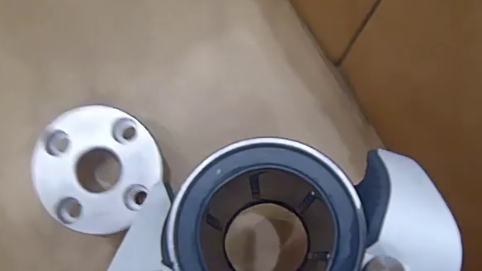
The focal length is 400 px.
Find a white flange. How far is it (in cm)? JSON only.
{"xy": [95, 159], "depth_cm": 18.1}
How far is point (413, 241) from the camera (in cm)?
9.3
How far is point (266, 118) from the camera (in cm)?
19.6
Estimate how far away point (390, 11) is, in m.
0.128
